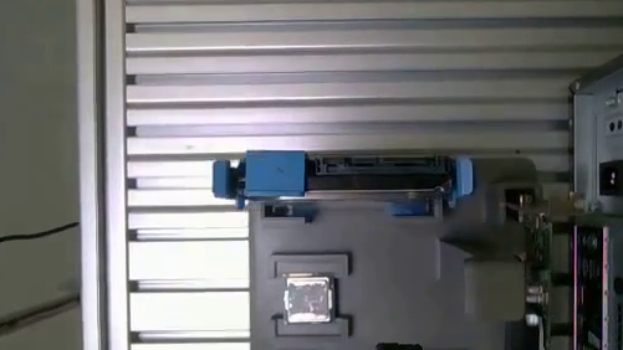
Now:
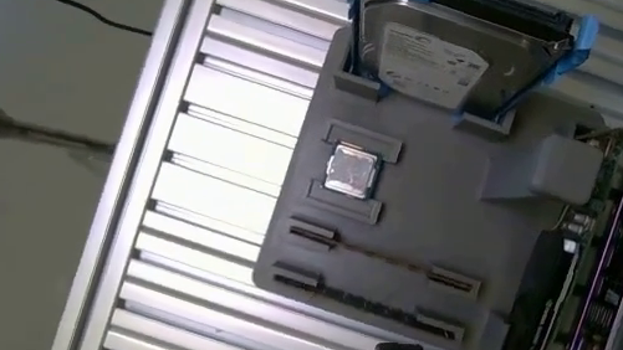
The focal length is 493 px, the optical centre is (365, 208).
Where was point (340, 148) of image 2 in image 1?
[290, 281]
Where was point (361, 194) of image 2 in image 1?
[325, 317]
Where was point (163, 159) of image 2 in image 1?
[130, 341]
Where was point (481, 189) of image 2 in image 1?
[438, 270]
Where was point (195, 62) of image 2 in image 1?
[129, 241]
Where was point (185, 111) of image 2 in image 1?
[136, 289]
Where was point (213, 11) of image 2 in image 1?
[128, 187]
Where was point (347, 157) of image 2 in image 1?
[300, 287]
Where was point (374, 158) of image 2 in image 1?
[326, 279]
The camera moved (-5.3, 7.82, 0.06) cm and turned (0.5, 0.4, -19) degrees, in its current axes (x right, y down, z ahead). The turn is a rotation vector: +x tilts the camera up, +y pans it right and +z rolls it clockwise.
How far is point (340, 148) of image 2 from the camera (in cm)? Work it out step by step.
Same point in image 1: (290, 281)
Lens distortion: small
With the camera's turn undone = (290, 281) rotated by (-0.5, -0.4, 19) degrees = (266, 256)
Shift in y = 256 - 148 = 108 px
Pixels from centre = 256 - 208 = 48 px
Depth = (focal length × move down - pixels from centre × move ahead) / shift = (493 × 7.82 - 48 × 0.06) / 108 = (3855.26 - 2.88) / 108 = 3852.38 / 108 = 35.7 cm
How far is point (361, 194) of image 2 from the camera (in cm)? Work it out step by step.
Same point in image 1: (325, 317)
Lens distortion: small
With the camera's turn undone = (325, 317) rotated by (-0.5, -0.4, 19) degrees = (287, 302)
Shift in y = 302 - 194 = 108 px
Pixels from centre = 302 - 208 = 94 px
Depth = (focal length × move down - pixels from centre × move ahead) / shift = (493 × 7.82 - 94 × 0.06) / 108 = (3855.26 - 5.64) / 108 = 3849.62 / 108 = 35.6 cm
